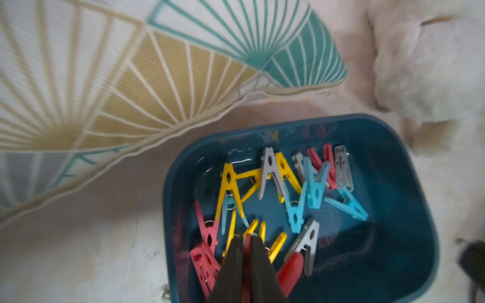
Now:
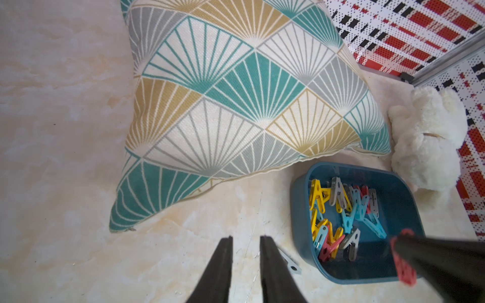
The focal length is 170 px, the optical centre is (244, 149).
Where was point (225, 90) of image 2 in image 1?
out of view
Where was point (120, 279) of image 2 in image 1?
out of view
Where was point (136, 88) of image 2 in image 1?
out of view
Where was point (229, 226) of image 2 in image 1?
[80, 284]
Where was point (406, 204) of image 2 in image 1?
[394, 161]
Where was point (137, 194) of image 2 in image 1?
out of view
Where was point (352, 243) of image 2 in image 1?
[306, 247]
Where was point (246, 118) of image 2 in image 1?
out of view
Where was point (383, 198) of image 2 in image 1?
[360, 156]
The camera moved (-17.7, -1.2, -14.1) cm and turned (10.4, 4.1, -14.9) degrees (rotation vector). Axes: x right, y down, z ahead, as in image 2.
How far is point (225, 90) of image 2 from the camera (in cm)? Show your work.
Match in image 1: out of view, so can't triangulate
Estimated depth ≈ 17.0 cm
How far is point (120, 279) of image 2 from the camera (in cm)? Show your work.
Match in image 1: out of view, so can't triangulate
Estimated depth ≈ 21.4 cm
